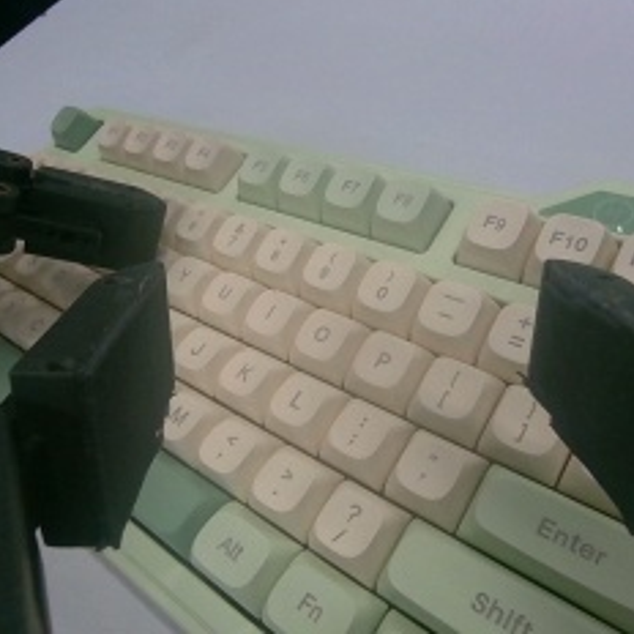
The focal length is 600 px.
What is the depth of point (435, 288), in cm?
15.2
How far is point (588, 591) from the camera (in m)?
0.108
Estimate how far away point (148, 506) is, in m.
0.150
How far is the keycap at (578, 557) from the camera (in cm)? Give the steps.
Actual size: about 1.7 cm
Edge pixels: (562, 592), (600, 514)
Size in the image = sqrt((600 - 562)^2 + (592 - 514)^2) = 87 px
Depth = focal length * actual size / size in the image = 600 * 1.7 / 87 = 11.7 cm
